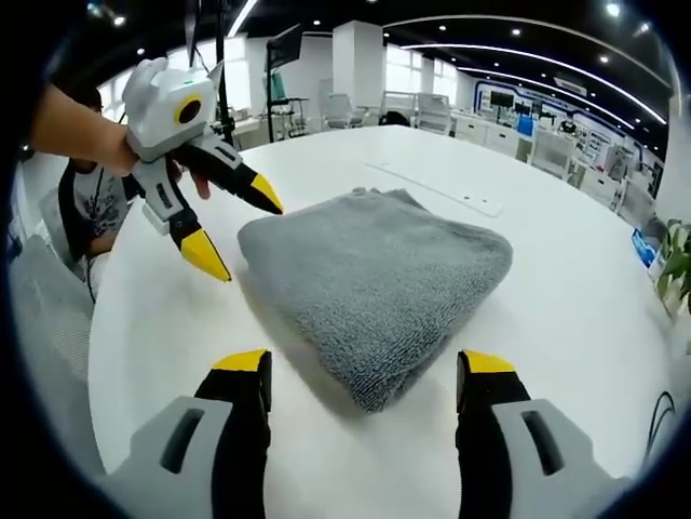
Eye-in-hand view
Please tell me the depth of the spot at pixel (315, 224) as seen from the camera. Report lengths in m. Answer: The camera is 0.205m from the spot at pixel (315, 224).
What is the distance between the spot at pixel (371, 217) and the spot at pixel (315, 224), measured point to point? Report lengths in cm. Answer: They're about 5.2cm apart.
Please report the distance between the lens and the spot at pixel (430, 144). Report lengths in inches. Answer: Depth: 27.5in.
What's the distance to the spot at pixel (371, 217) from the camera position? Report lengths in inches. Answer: It's about 8.3in away.
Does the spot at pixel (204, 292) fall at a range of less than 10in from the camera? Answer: Yes
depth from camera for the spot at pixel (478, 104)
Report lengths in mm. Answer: Close to 4569mm.
